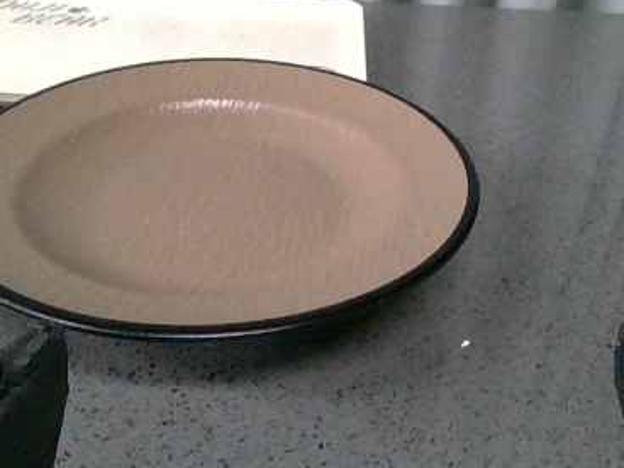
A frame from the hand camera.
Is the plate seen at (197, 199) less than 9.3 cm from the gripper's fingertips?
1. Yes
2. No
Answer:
2.
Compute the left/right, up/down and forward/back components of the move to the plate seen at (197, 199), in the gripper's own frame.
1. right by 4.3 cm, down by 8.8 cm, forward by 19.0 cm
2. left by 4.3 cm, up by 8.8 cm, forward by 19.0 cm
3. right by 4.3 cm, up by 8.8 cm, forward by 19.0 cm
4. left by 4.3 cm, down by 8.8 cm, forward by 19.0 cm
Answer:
4.
